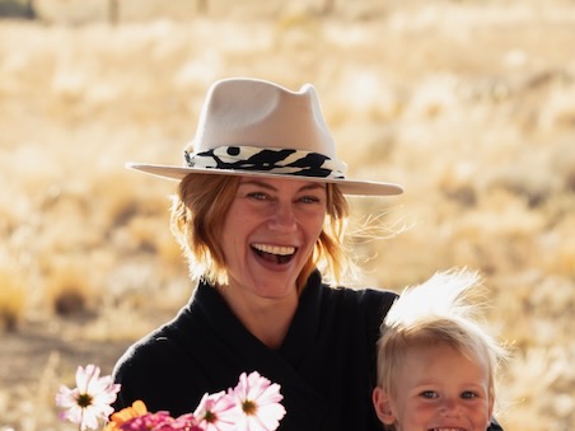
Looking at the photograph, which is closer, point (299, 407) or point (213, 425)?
point (213, 425)

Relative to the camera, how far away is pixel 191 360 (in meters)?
3.95

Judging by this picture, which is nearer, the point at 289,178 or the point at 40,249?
the point at 289,178

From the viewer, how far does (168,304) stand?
54.4 ft

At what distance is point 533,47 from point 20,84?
7454 millimetres

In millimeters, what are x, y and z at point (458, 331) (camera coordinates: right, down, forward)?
(354, 239, 3641)

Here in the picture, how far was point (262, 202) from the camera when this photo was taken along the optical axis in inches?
156

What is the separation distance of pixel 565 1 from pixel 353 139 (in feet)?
27.8

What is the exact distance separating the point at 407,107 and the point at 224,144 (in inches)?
742

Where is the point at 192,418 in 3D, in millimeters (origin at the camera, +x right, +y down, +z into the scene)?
(-121, 261, 2249)

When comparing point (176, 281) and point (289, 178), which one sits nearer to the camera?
point (289, 178)

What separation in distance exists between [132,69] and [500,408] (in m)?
20.4

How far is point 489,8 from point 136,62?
22.2 ft

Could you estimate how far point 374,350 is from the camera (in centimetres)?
403

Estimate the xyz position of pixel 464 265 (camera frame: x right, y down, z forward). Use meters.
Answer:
(1.76, 0.49, 17.47)

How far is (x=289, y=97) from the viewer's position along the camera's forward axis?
13.4ft

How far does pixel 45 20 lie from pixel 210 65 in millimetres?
4256

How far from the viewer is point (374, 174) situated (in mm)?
20436

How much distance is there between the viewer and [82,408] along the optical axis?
7.80 ft

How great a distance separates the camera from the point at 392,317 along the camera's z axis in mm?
3851

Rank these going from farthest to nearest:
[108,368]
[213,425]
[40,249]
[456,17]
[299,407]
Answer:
1. [456,17]
2. [40,249]
3. [108,368]
4. [299,407]
5. [213,425]

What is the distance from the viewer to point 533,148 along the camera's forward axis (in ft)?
69.1

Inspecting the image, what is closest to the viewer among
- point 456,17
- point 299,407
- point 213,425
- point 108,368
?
point 213,425
